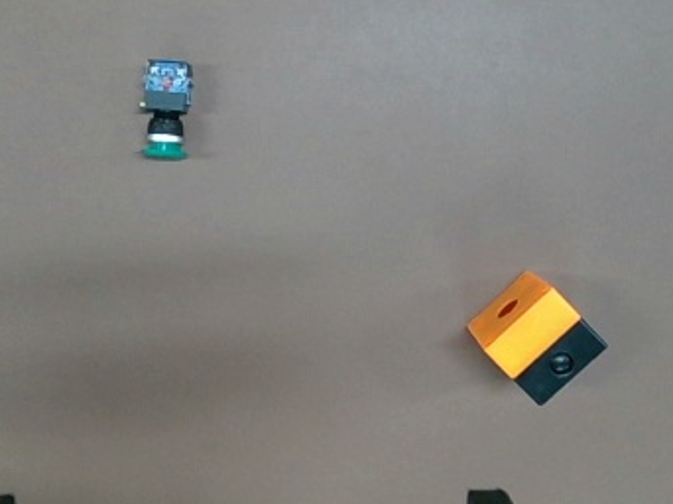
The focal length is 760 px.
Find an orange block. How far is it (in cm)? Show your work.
Position in the image: (528, 317)
Opposite edges: (488, 355), (556, 292)
Apparent size = √((556 - 488)² + (355 - 292)²) = 93 px
Physical size ≈ 7.1 cm
Depth = focal length · physical size / apparent size = 760 · 7.1 / 93 = 58.0 cm
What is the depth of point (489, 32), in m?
0.632
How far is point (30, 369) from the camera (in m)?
0.689
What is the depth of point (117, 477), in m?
0.701
